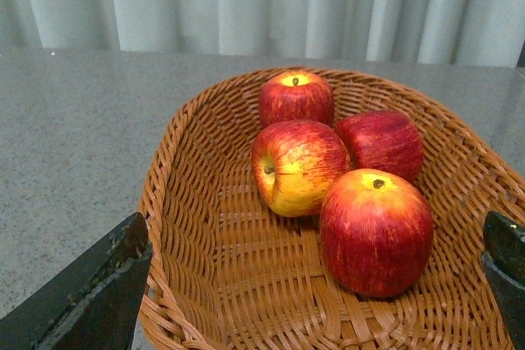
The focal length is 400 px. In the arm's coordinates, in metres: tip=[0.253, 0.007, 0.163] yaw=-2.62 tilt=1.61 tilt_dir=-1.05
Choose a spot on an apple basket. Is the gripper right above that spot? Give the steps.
Apple basket: at (242, 294)
Going straight down, the gripper lands: below the picture
Error right in the picture: about -0.024 m
Error up in the picture: about 0.090 m
Picture right, in the arm's axes = (cos(yaw), sin(yaw)) = (cos(-2.62), sin(-2.62)) = (-0.867, -0.498)
Picture up, in the arm's axes = (-sin(yaw), cos(yaw)) = (0.498, -0.867)
Move = error right * picture right + error up * picture up = -0.024 * (-0.867, -0.498) + 0.090 * (0.498, -0.867) = (0.066, -0.066) m
New position = tip + move = (0.253, 0.007) + (0.066, -0.066) = (0.319, -0.059) m
Length of the move = sqrt(0.066^2 + (-0.066)^2) = 0.093 m
Lined up (within 0.02 m)? 0.093 >= 0.02, so no
